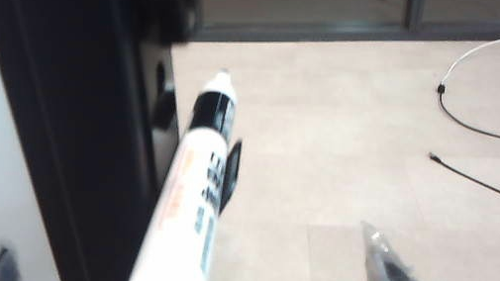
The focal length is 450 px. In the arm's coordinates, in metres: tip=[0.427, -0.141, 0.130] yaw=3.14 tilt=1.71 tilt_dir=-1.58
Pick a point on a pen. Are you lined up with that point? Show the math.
Pen: pixel (191, 210)
Going straight down, the gripper lands at: (189, 253)
Offset right in the picture ≈ 0.000 m
Offset up in the picture ≈ 0.009 m
Picture right, in the arm's axes = (cos(yaw), sin(yaw)) = (cos(3.14), sin(3.14)) = (-1.000, 0.002)
Picture up, in the arm's axes = (-sin(yaw), cos(yaw)) = (-0.002, -1.000)
Move = offset right × picture right + offset up × picture up = 0.000 × (-1.000, 0.002) + 0.009 × (-0.002, -1.000) = (0.000, -0.009) m
New position = tip + move = (0.427, -0.141) + (0.000, -0.009) = (0.427, -0.150) m
Length of the move = √(0.000² + (-0.009)²) = 0.009 m
Lined up (within 0.02 m)? 0.009 < 0.02, so yes
